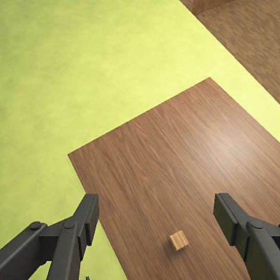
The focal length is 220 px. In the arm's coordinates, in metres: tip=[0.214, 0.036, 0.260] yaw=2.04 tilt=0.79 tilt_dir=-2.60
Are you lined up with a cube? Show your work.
Cube: pixel (179, 240)
Going straight down, the gripper lands at: (155, 239)
Gap right in the picture ≈ 0.036 m
Gap up in the picture ≈ -0.002 m
Picture right, in the arm's axes = (cos(yaw), sin(yaw)) = (cos(2.04), sin(2.04)) = (-0.452, 0.892)
Picture up, in the arm's axes = (-sin(yaw), cos(yaw)) = (-0.892, -0.452)
Move = gap right × picture right + gap up × picture up = 0.036 × (-0.452, 0.892) + (-0.002) × (-0.892, -0.452) = (-0.014, 0.033) m
Target = tip + move = (0.214, 0.036) + (-0.014, 0.033) = (0.200, 0.069) m
Distance to move = √((-0.014)² + 0.033²) = 0.036 m
Lined up (within 0.02 m)? 0.036 ≥ 0.02, so no
